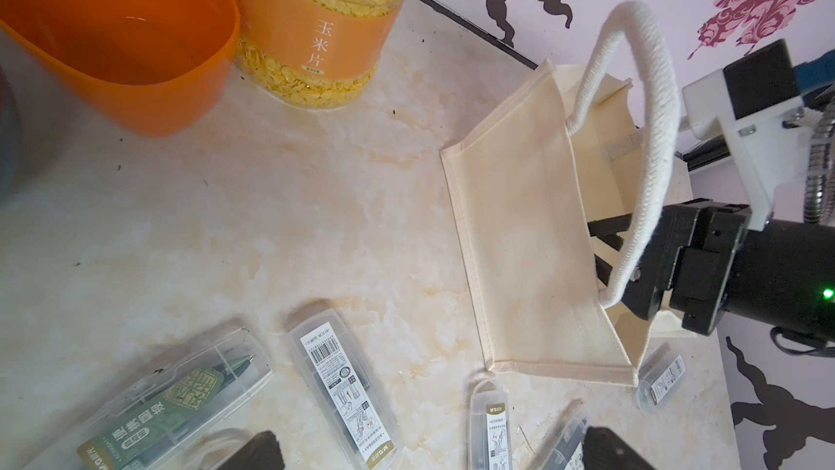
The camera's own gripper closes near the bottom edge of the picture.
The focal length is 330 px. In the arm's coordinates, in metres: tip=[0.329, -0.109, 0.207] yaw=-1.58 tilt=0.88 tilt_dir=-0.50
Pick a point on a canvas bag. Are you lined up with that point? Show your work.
Canvas bag: at (531, 176)
Spot straight below the gripper: (307, 400)
Gap right in the picture ≈ 0.145 m
Gap up in the picture ≈ 0.168 m
Picture right, in the arm's axes = (cos(yaw), sin(yaw)) = (cos(-1.58), sin(-1.58)) = (-0.009, -1.000)
Picture up, in the arm's axes = (-sin(yaw), cos(yaw)) = (1.000, -0.009)
Move = gap right × picture right + gap up × picture up = 0.145 × (-0.009, -1.000) + 0.168 × (1.000, -0.009) = (0.167, -0.147) m
New position = tip + move = (0.329, -0.109) + (0.167, -0.147) = (0.496, -0.256) m
Length of the move = √(0.167² + (-0.147)²) = 0.222 m
Lined up (within 0.02 m)? 0.222 ≥ 0.02, so no
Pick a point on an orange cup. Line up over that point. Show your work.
Orange cup: at (137, 45)
Spot straight below the gripper: (307, 400)
Gap right in the picture ≈ -0.147 m
Gap up in the picture ≈ 0.241 m
Picture right, in the arm's axes = (cos(yaw), sin(yaw)) = (cos(-1.58), sin(-1.58)) = (-0.009, -1.000)
Picture up, in the arm's axes = (-sin(yaw), cos(yaw)) = (1.000, -0.009)
Move = gap right × picture right + gap up × picture up = -0.147 × (-0.009, -1.000) + 0.241 × (1.000, -0.009) = (0.242, 0.145) m
New position = tip + move = (0.329, -0.109) + (0.242, 0.145) = (0.571, 0.036) m
Length of the move = √(0.242² + 0.145²) = 0.282 m
Lined up to begin with (within 0.02 m)? 0.282 ≥ 0.02, so no
